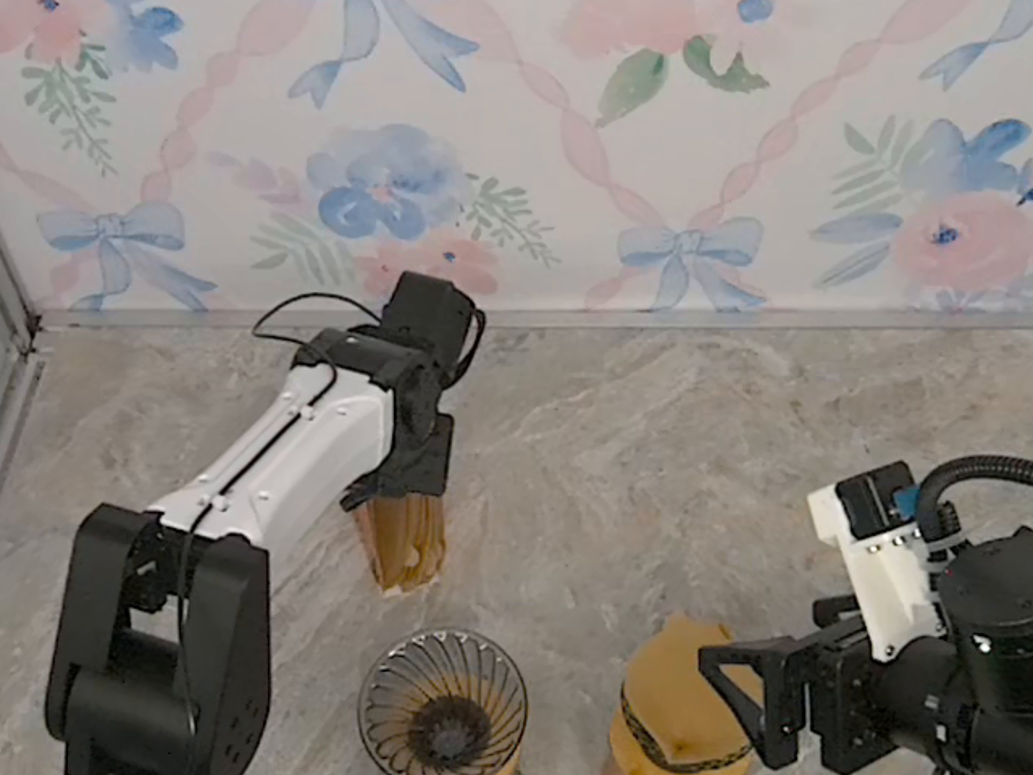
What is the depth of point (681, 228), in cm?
121.0
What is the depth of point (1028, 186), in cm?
117.5
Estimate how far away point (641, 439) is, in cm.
115.4
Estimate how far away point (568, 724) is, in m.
0.961
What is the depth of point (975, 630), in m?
0.498
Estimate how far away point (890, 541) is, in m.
0.585
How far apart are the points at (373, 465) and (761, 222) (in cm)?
62.5
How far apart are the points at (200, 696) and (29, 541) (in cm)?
58.3
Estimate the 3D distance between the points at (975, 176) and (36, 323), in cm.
96.6
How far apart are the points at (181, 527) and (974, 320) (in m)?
0.965
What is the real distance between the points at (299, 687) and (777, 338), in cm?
60.2
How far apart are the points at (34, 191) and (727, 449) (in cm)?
71.2
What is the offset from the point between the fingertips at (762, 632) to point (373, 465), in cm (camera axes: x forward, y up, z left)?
3.3, 9.5, 22.8
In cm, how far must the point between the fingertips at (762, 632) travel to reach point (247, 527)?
30.0
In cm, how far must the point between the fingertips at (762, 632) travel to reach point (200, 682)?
31.7
